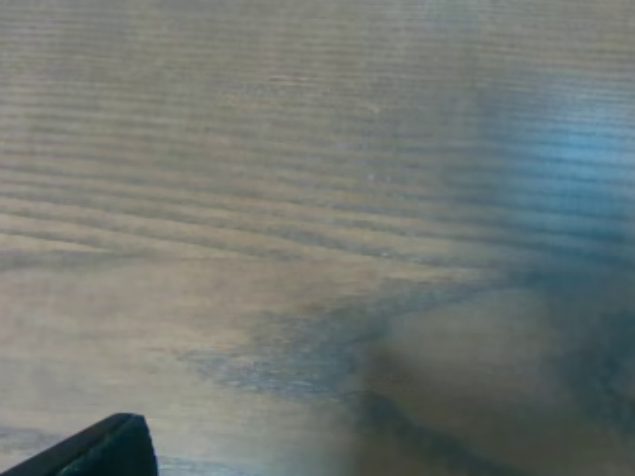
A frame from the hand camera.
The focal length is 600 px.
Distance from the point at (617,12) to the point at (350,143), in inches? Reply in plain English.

The distance of the point at (350,143) from the point at (617,12) is about 5.0 inches.

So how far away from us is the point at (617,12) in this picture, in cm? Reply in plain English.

The point at (617,12) lies at roughly 23.6 centimeters from the camera.

